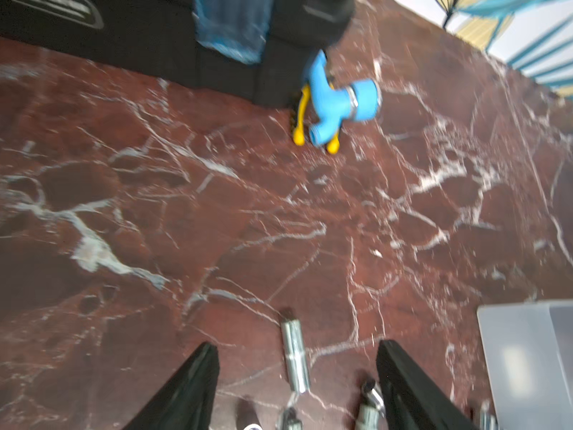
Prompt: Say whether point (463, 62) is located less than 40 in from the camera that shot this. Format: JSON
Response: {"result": true}

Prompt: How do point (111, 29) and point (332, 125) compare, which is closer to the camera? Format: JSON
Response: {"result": "point (111, 29)"}

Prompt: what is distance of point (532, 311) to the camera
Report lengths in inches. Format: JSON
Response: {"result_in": 8.9}

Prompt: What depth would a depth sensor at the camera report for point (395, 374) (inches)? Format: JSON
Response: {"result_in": 3.0}

